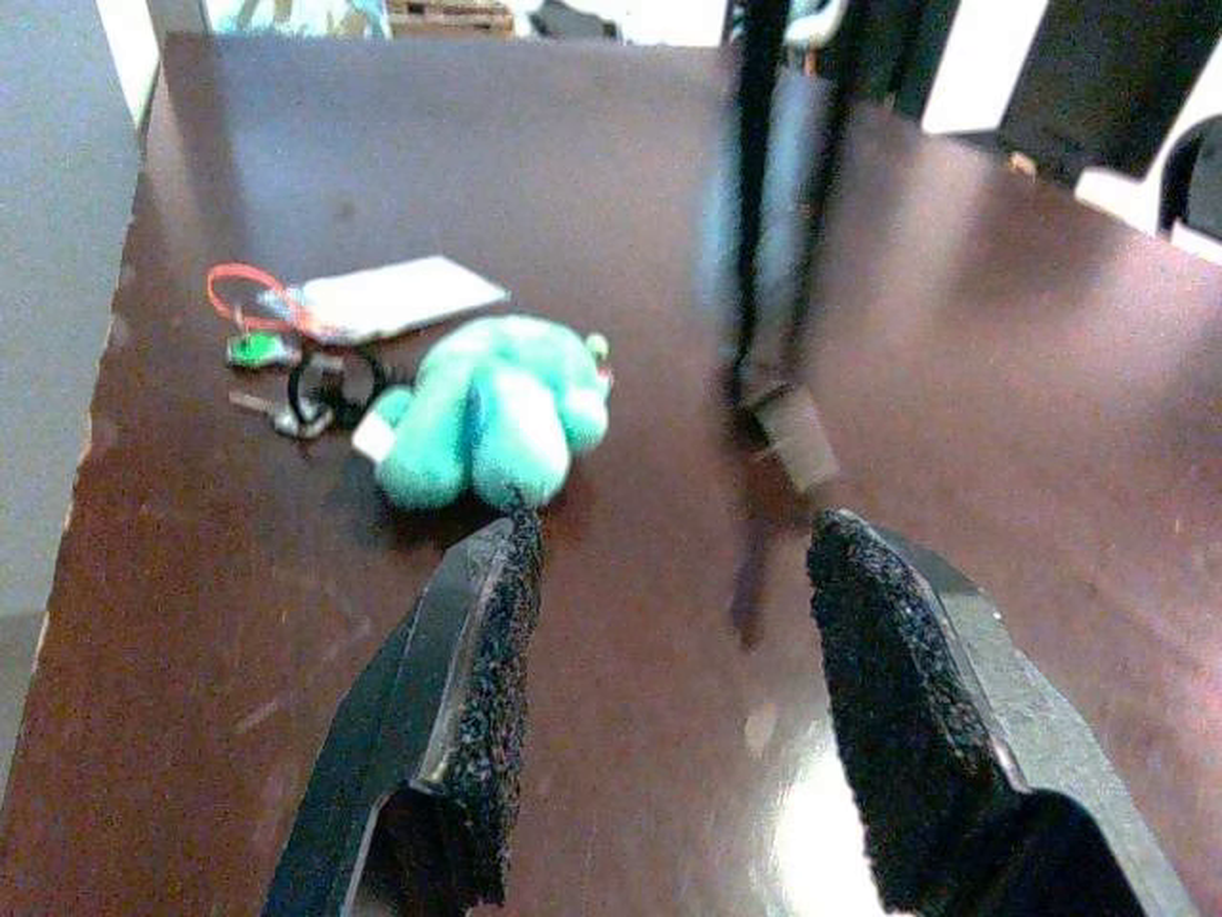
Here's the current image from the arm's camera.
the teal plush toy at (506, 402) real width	8.7 cm
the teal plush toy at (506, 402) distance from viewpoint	25.5 cm
